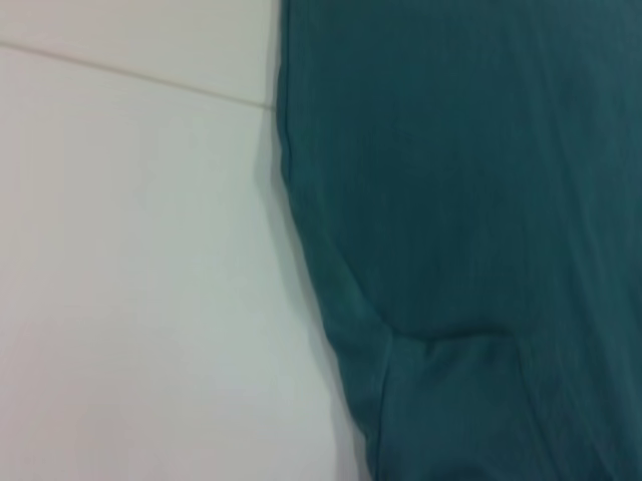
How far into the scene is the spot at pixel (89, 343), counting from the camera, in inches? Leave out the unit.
8.3
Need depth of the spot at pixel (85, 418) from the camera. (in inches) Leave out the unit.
7.8
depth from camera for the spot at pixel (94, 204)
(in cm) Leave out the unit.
23.8
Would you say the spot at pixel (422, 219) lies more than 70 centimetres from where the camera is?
no
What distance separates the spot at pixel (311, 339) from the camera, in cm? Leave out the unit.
24.3
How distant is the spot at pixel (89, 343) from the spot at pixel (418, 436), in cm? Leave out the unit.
12.5
